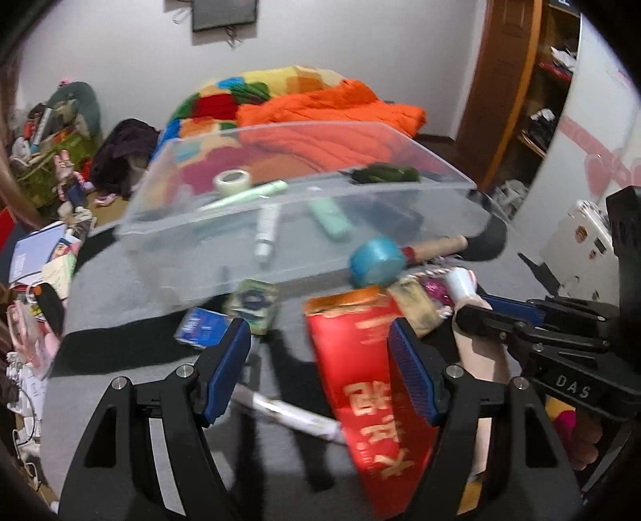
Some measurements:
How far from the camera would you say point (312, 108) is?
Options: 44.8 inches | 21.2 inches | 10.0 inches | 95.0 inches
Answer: 21.2 inches
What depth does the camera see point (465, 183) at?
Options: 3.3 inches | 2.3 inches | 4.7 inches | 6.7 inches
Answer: 6.7 inches
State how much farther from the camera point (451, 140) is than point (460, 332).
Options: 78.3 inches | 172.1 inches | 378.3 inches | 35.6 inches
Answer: 78.3 inches
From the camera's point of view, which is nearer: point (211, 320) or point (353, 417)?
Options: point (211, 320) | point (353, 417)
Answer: point (353, 417)
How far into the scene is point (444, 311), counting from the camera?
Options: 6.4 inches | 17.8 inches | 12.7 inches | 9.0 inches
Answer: 6.4 inches
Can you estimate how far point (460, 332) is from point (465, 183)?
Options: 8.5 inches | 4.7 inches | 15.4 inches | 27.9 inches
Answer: 4.7 inches
